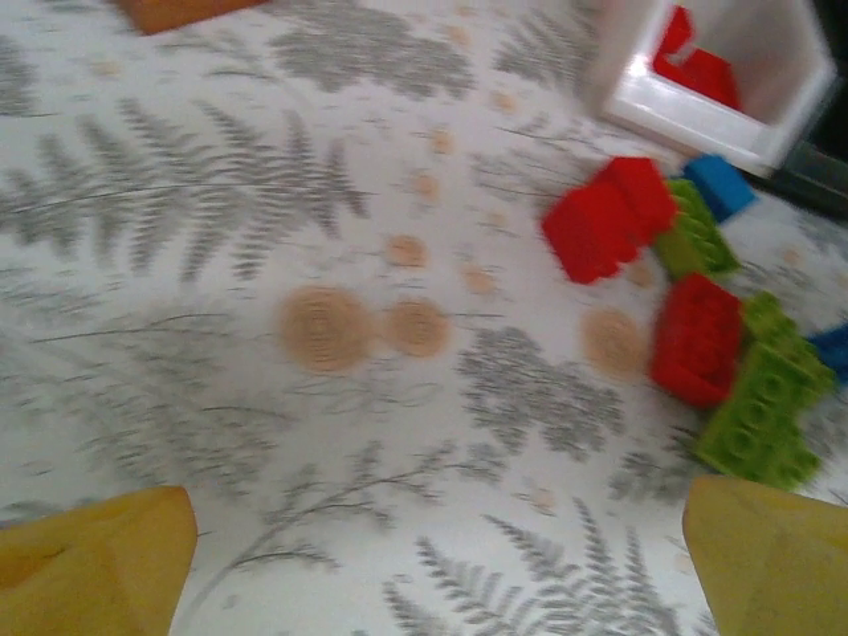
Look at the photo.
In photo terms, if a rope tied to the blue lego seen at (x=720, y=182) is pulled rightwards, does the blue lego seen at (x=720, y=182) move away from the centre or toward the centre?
away from the centre
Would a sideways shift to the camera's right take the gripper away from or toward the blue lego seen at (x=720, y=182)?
toward
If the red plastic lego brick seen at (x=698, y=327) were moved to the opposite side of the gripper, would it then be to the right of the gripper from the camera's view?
no
